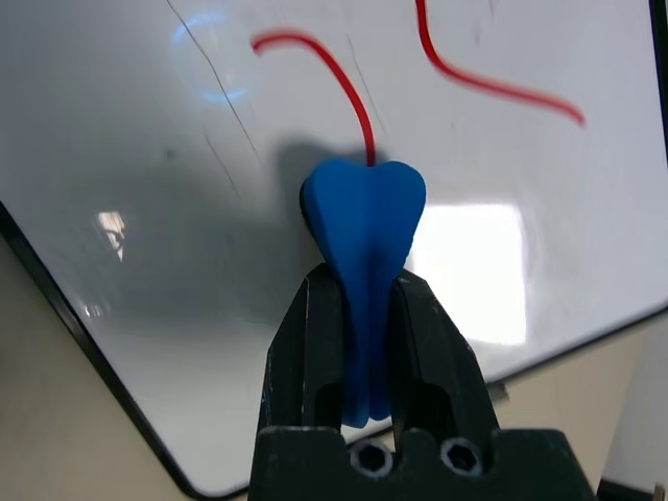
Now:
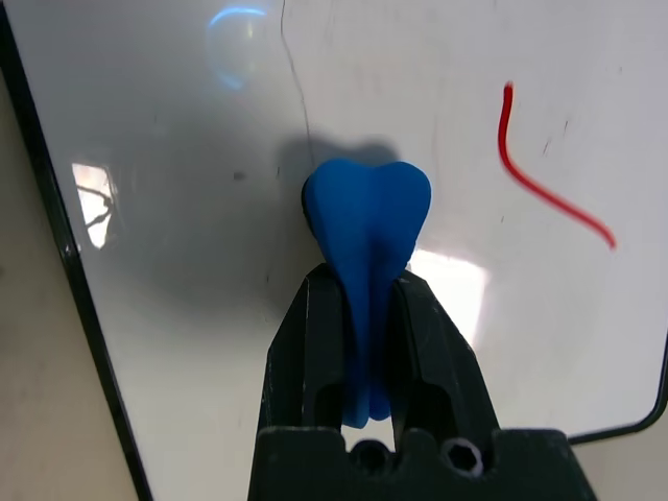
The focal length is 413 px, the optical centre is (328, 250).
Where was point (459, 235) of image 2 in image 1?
[416, 154]
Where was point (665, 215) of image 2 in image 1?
[631, 72]
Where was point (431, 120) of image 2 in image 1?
[349, 45]
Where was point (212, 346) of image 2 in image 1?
[205, 331]
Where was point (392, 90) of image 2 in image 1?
[300, 25]
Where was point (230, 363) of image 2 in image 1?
[228, 344]
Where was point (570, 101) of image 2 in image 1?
out of view
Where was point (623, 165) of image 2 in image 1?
[568, 32]
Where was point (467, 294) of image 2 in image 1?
[443, 213]
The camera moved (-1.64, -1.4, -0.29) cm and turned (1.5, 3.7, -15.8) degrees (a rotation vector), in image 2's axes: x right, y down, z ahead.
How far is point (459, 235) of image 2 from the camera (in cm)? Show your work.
In image 1: (416, 154)
Lens distortion: small
Without the rotation = (416, 154) rotated by (-1.5, -3.7, 15.8) degrees = (409, 190)
Shift in x = 409 - 459 = -50 px
Pixels from centre = 409 - 328 = 81 px
Depth = (focal length * move right - pixels from centre * move ahead) / shift = (413 * (-1.64) - 81 * (-0.29)) / (-50) = (-677.32 - (-23.49)) / (-50) = -653.83 / (-50) = 13.1 cm
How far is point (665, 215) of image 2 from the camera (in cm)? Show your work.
In image 1: (631, 72)
Lens distortion: small
Without the rotation = (631, 72) rotated by (-1.5, -3.7, 15.8) degrees = (623, 173)
Shift in x = 623 - 665 = -42 px
Pixels from centre = 623 - 328 = 295 px
Depth = (focal length * move right - pixels from centre * move ahead) / shift = (413 * (-1.64) - 295 * (-0.29)) / (-42) = (-677.32 - (-85.55)) / (-42) = -591.77 / (-42) = 14.1 cm
